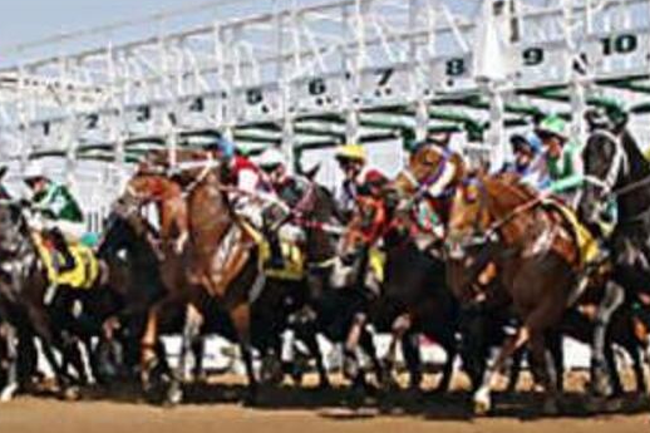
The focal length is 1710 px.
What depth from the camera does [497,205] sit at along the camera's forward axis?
54.8 feet

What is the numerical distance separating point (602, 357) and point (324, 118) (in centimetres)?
2755

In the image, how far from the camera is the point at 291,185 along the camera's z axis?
20.3m

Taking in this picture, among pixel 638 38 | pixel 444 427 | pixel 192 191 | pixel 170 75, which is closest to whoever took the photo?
pixel 444 427

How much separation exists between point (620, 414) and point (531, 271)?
73.3 inches

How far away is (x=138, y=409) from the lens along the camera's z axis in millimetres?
18921

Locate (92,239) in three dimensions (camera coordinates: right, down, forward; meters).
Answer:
(-4.63, 0.45, 33.97)

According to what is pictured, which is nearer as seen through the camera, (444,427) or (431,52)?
(444,427)

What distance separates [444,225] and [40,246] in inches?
255

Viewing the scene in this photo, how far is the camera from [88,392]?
22577 mm

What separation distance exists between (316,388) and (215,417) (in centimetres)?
532

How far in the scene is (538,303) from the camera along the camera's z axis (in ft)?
55.0

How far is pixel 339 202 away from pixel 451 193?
127 inches

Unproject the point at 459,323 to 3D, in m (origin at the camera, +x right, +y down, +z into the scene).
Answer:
(1.46, 1.15, 18.54)

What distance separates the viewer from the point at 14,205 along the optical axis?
20861 mm

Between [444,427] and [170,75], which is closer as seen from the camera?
[444,427]

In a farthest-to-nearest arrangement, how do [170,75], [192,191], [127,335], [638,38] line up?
1. [170,75]
2. [638,38]
3. [127,335]
4. [192,191]

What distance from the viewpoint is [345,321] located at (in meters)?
20.2

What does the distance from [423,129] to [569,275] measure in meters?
23.4

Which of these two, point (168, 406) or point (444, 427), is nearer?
point (444, 427)

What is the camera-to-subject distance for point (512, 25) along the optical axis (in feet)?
127

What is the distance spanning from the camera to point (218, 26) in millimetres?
46369

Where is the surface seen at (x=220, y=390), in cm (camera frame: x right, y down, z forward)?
(-138, 230, 2258)
